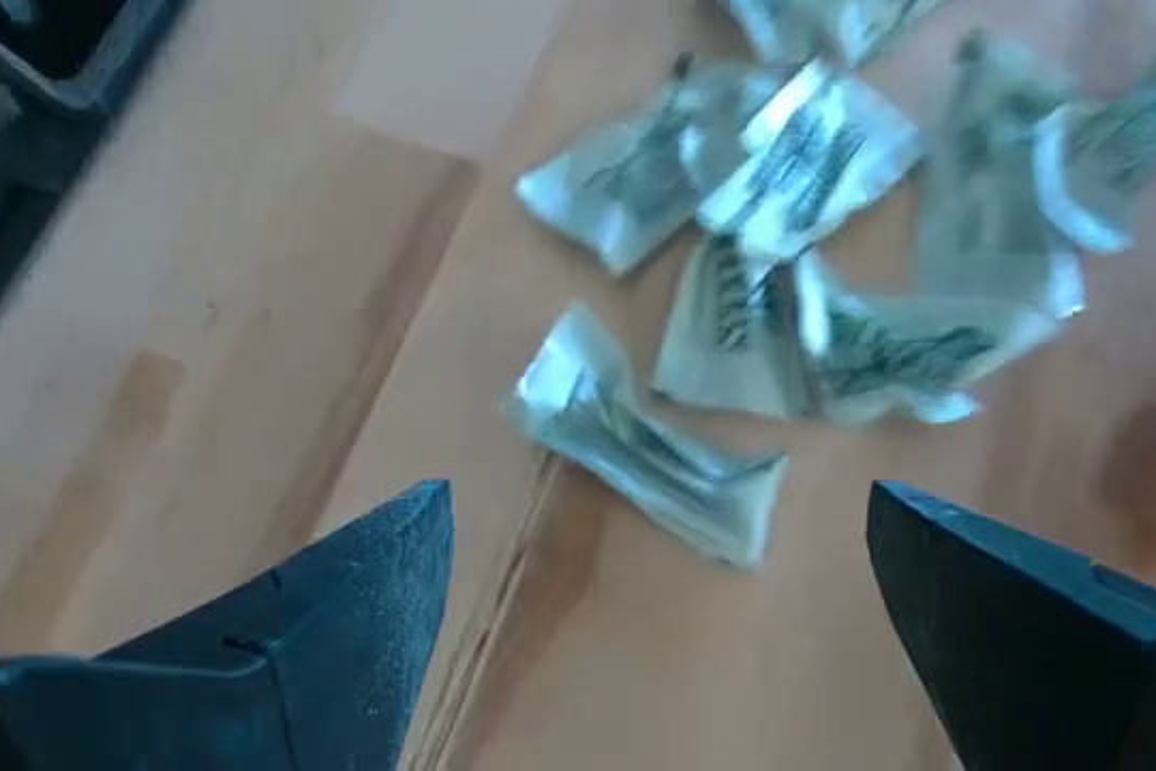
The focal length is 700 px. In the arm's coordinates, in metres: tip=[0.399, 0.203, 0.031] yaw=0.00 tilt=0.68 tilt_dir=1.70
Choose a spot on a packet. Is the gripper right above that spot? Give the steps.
Packet: at (705, 491)
Spot straight below the gripper: (670, 529)
Gap right in the image ≈ 0.007 m
Gap up in the image ≈ 0.007 m
Image right, in the arm's axes = (cos(yaw), sin(yaw)) = (cos(0.00), sin(0.00)) = (1.000, 0.000)
Image up, in the arm's axes = (-sin(yaw), cos(yaw)) = (0.000, 1.000)
Move = gap right × image right + gap up × image up = 0.007 × (1.000, 0.000) + 0.007 × (0.000, 1.000) = (0.007, 0.007) m
Target = tip + move = (0.399, 0.203) + (0.007, 0.007) = (0.406, 0.210) m
Length of the move = √(0.007² + 0.007²) = 0.010 m
Lined up (within 0.02 m)? 0.010 < 0.02, so yes
